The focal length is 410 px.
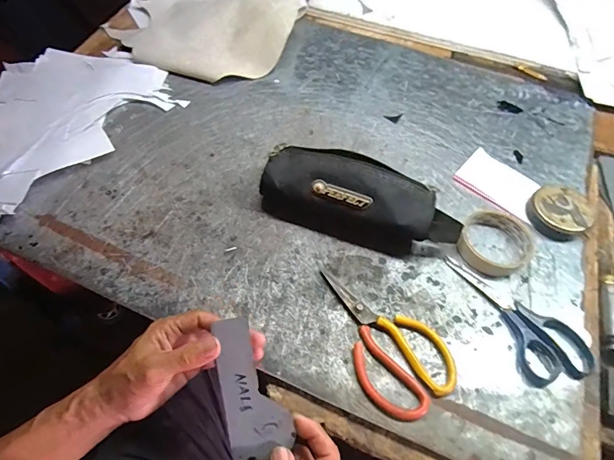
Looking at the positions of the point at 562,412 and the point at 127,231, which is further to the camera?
the point at 127,231

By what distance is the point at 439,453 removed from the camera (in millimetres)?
404

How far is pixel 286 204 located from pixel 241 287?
0.122 m

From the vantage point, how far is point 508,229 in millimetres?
556

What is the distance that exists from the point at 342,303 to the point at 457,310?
133 millimetres

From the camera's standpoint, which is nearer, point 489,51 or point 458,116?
point 458,116

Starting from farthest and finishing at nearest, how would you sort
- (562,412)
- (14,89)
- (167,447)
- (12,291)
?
(12,291), (14,89), (167,447), (562,412)

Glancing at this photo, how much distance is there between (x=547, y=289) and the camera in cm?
51.5

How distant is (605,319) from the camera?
1.660ft

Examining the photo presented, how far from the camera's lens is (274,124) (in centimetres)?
63.3

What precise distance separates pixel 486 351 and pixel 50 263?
0.517 meters

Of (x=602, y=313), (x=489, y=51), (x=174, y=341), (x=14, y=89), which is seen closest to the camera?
(x=174, y=341)

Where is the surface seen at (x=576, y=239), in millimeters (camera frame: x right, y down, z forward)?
(348, 13, 560)

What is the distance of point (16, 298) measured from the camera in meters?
1.314

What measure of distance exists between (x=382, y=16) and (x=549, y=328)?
618 mm

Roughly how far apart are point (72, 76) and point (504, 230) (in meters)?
0.691

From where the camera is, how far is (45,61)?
662 mm

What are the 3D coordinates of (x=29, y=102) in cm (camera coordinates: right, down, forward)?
(-43.4, -20.0, 61.3)

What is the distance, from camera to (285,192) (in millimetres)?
516

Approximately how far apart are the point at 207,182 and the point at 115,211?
5.01 inches

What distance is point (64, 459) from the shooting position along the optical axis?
1.160 feet

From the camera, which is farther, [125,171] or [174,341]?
[125,171]

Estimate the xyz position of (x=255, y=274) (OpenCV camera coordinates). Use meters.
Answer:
(-0.064, 0.054, 0.498)
